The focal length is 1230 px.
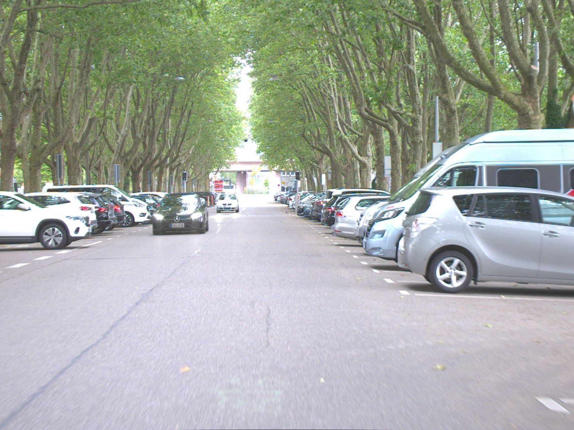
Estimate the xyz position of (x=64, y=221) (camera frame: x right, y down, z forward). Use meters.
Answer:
(-5.95, 0.17, 32.82)

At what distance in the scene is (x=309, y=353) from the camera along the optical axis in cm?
1176

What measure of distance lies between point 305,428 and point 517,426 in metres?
1.43

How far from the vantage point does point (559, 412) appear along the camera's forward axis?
28.6 feet

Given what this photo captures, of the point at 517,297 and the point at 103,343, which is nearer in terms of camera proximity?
the point at 103,343

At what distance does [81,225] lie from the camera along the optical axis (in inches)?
1284

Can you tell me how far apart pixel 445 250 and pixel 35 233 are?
55.7 ft

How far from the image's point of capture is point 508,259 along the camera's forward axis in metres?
18.1

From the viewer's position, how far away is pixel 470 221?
59.7 feet

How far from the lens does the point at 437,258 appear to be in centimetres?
1816

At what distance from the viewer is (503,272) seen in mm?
18136

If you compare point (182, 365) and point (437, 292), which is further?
point (437, 292)

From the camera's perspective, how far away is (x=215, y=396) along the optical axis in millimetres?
9147

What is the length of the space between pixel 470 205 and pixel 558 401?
367 inches

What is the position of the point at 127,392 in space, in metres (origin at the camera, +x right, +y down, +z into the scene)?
(-1.23, 1.36, 9.48)

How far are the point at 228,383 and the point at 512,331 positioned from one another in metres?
4.96

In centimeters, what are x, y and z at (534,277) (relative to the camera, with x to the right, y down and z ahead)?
(365, 91, 1813)

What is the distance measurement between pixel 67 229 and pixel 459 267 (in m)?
16.7

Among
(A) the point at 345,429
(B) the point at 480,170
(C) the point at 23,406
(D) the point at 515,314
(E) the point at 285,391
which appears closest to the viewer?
(A) the point at 345,429

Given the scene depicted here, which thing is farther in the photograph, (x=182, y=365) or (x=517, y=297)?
(x=517, y=297)

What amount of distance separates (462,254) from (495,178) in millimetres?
5077

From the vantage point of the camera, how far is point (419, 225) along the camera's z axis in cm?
1861

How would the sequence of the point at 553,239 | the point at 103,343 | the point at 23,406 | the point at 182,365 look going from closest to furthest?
the point at 23,406 → the point at 182,365 → the point at 103,343 → the point at 553,239
